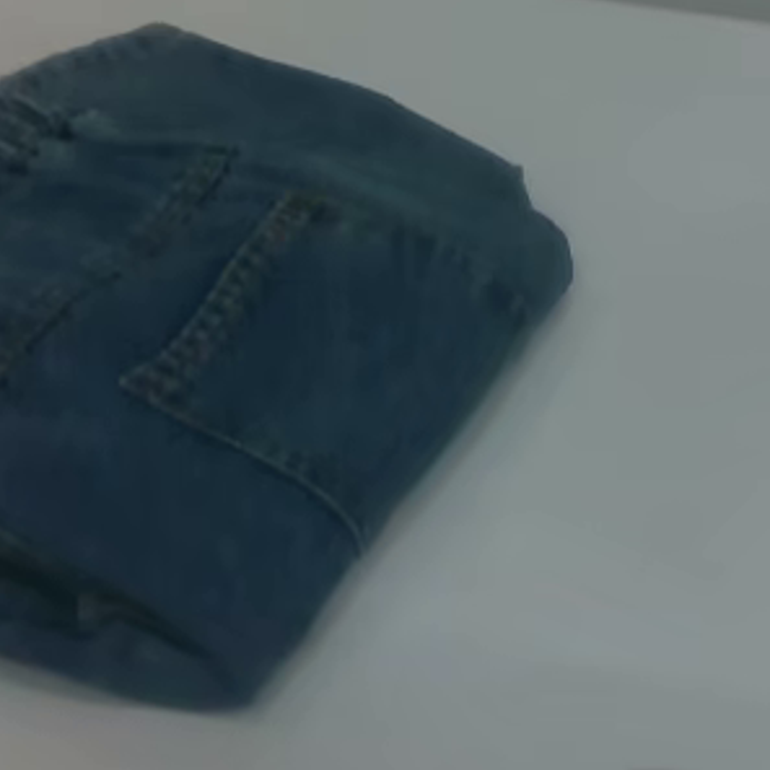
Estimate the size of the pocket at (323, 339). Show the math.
Physical span ≈ 10.3 cm
Edge pixels: (220, 270), (455, 427)
Apparent span = √((455 − 220)² + (427 − 270)²) = 283 px
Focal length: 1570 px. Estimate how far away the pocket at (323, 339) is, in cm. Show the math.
Distance from the camera = focal length × physical span / apparent span = 1570 × 10.3 / 283 = 57.1 cm
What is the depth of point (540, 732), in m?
0.49
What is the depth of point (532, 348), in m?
0.60
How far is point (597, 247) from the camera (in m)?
0.64
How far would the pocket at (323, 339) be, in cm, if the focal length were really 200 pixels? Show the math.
Distance from the camera = focal length × physical span / apparent span = 200 × 10.3 / 283 = 7.3 cm
